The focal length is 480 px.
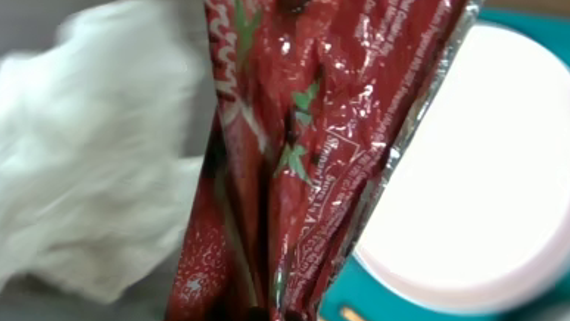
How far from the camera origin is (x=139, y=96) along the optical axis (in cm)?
28.0

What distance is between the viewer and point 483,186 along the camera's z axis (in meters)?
0.34

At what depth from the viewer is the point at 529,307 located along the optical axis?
34.7 centimetres

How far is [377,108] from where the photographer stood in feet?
0.31

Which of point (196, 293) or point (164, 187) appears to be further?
point (164, 187)

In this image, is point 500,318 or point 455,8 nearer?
point 455,8

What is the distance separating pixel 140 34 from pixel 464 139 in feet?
0.73

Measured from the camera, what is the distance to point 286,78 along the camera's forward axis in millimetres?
95

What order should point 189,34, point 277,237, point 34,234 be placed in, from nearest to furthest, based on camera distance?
point 277,237, point 34,234, point 189,34

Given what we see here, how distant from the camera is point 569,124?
32.8 cm

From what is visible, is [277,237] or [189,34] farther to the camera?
[189,34]

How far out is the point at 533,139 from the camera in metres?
0.33

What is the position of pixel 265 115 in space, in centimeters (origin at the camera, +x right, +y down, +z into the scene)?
(-0.4, -0.9, 9.5)

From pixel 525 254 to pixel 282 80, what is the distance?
306mm

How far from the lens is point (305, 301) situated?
0.10 metres

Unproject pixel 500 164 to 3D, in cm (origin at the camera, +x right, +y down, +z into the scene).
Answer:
(14.9, 0.3, 33.6)

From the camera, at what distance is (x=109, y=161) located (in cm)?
27.8

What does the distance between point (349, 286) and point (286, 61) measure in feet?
0.85

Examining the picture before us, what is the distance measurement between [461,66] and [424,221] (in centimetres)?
10.7

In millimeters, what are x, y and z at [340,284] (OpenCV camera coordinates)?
(38, 85, 327)

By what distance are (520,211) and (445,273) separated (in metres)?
0.07

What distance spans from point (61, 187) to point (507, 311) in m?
0.31

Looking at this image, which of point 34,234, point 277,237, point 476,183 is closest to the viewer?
point 277,237
